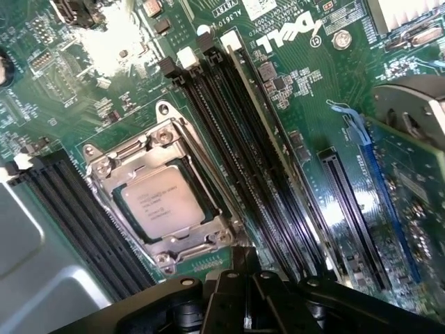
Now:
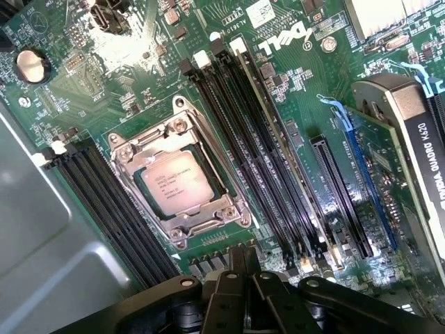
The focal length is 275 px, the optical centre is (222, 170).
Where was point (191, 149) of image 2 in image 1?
[178, 164]
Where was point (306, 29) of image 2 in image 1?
[315, 21]
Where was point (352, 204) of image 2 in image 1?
[367, 227]
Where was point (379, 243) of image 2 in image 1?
[397, 272]
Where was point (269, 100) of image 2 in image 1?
[269, 107]
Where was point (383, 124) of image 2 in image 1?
[424, 145]
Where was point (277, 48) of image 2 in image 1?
[279, 44]
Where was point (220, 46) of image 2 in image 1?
[209, 42]
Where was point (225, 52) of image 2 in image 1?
[216, 49]
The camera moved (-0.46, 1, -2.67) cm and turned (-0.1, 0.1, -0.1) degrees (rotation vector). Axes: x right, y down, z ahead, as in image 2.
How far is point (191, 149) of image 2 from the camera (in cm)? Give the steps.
Match in image 1: (178, 164)
Lens distortion: small
With the camera's turn undone = (178, 164) rotated by (0.1, -0.1, 0.1) degrees = (178, 163)
Disparity in y = 163 − 149 = 14 px
Pixels from centre = 163 − 170 = -7 px
Depth = (focal length × move down − pixels from centre × move ahead) ÷ disparity = (275 × 1 − (-7) × (-2.67)) ÷ 14 = (275 − 18.69) ÷ 14 = 256.31 ÷ 14 = 18.3 cm
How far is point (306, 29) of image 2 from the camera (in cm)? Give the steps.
Match in image 1: (315, 21)
Lens distortion: small
With the camera's turn undone = (315, 21) rotated by (0.1, -0.1, 0.1) degrees = (315, 21)
Disparity in x = 315 − 306 = 9 px, too small to triangulate
Depth by eye ≈ 15.0 cm
